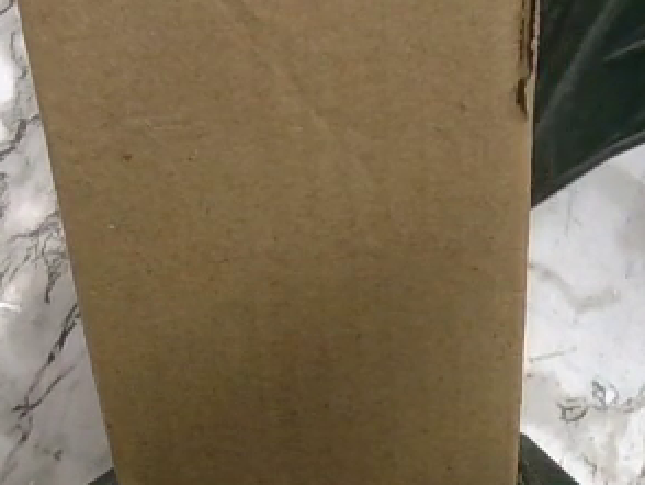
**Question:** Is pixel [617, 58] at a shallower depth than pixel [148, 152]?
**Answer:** No.

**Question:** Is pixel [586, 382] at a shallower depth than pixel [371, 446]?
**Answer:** No.

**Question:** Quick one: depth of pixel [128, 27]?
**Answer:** Its depth is about 85 mm.

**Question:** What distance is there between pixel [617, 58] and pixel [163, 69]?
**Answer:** That's roughly 125 mm.

